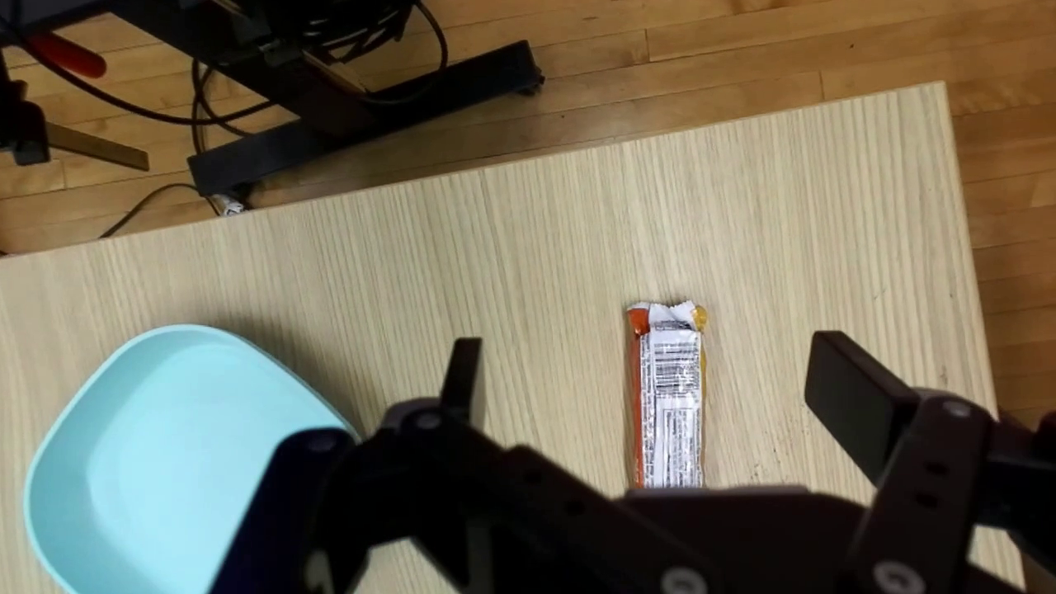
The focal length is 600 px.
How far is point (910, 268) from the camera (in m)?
0.362
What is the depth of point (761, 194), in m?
0.363
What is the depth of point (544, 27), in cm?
107.3
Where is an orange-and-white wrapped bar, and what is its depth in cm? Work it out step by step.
Location: (671, 397)
Opposite edges: (631, 395), (703, 394)
Span in pixels = sqrt((703 - 631)**2 + (395 - 394)**2) = 72 px
Actual span ~ 4.1 cm
Distance = focal length * actual span / span in pixels = 600 * 4.1 / 72 = 34.2 cm
